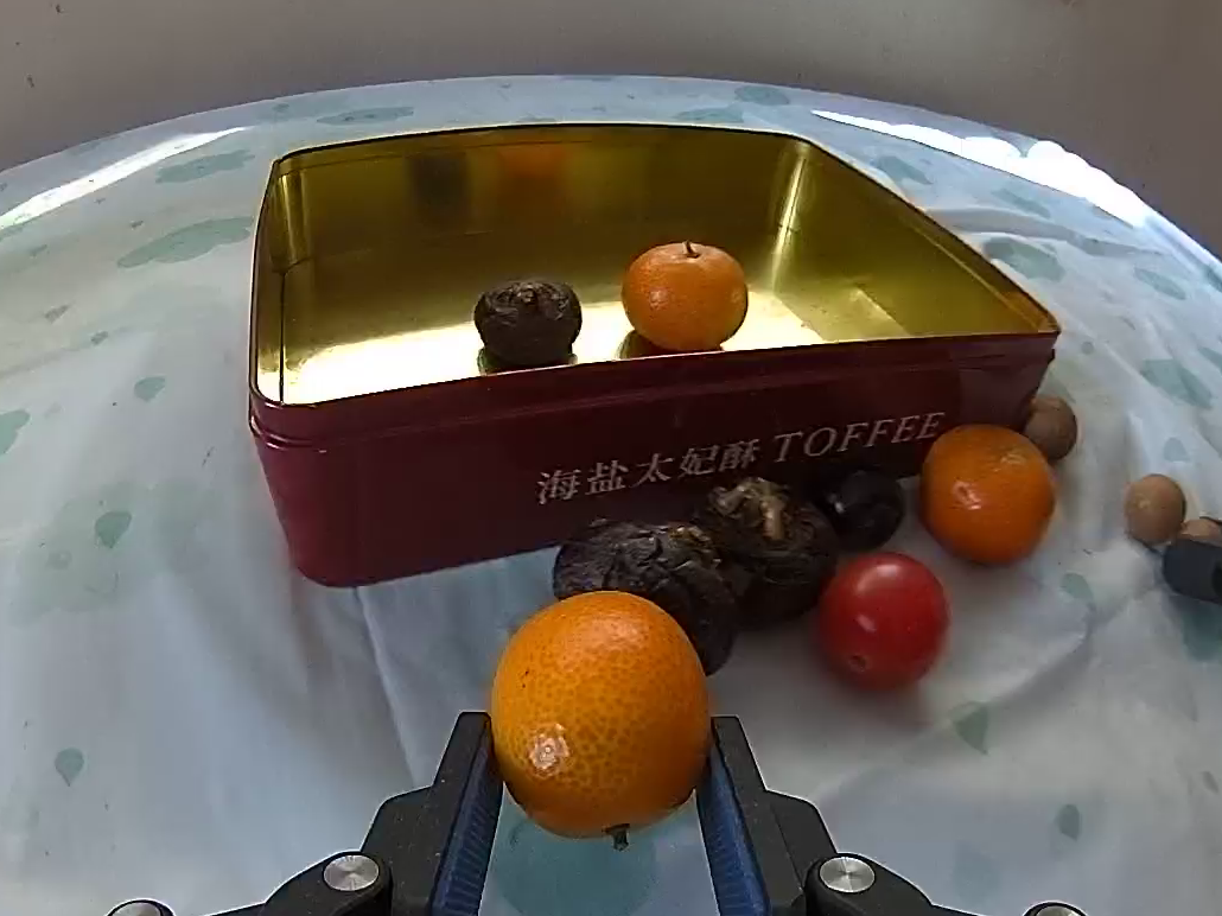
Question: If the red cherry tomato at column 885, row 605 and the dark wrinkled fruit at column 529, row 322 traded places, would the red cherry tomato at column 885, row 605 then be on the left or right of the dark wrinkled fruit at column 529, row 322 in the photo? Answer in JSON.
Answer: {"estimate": "left"}

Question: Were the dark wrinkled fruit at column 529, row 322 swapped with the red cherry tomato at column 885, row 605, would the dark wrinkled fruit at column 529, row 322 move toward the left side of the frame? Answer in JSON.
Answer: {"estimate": "no"}

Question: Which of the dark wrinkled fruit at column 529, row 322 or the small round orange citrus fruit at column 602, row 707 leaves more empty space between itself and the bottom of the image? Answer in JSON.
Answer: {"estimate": "the dark wrinkled fruit"}

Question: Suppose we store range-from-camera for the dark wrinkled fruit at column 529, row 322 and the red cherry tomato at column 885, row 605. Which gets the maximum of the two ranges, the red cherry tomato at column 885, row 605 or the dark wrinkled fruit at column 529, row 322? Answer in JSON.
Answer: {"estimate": "the dark wrinkled fruit"}

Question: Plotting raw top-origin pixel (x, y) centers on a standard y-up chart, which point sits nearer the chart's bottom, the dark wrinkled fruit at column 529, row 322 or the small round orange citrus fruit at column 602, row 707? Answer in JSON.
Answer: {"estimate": "the dark wrinkled fruit"}

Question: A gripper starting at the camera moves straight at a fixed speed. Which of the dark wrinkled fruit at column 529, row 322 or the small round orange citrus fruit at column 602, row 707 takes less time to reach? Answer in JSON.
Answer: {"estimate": "the small round orange citrus fruit"}

